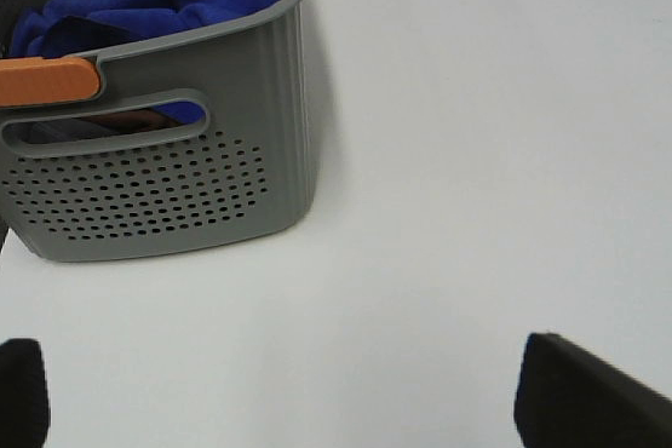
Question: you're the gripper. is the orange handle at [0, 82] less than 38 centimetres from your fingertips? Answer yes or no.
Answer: Yes

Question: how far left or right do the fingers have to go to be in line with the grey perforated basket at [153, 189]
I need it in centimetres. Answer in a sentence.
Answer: Taken left-right from the claw, the grey perforated basket at [153, 189] is located 8.1 centimetres left.

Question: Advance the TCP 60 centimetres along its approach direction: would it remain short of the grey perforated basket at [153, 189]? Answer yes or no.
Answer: No

